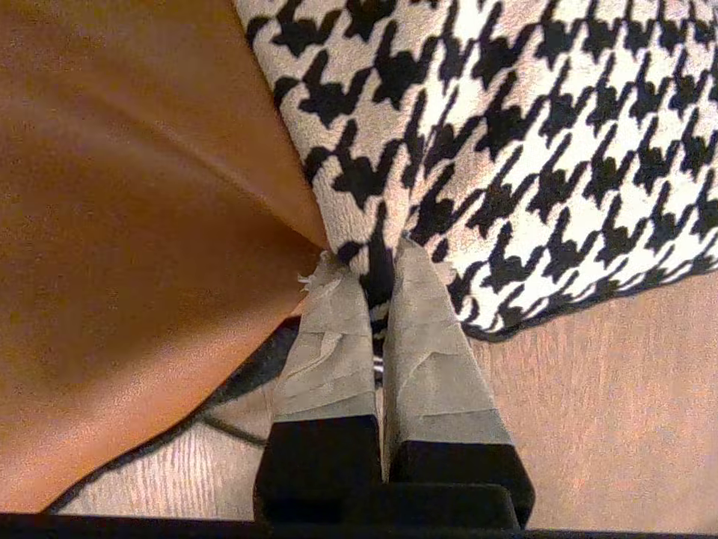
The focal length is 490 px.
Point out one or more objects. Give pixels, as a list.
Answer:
- cushion (515, 135)
- plain orange-brown fabric (51, 210)

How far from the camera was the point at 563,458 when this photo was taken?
2.708ft

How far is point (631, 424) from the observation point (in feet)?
2.96

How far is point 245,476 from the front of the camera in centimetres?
55.3

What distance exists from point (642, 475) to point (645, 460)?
0.03 metres

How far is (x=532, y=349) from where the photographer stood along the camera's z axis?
0.74m

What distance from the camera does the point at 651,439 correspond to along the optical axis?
94.1cm

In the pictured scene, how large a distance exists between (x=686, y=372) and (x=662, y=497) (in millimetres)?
258

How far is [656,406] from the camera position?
3.060ft

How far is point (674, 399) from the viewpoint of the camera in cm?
95.9

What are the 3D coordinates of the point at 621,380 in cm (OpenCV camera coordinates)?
(45.0, 19.1, 86.5)

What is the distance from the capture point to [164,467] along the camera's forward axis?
1.656ft

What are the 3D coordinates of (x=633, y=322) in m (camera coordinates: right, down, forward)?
(0.461, 0.089, 0.851)
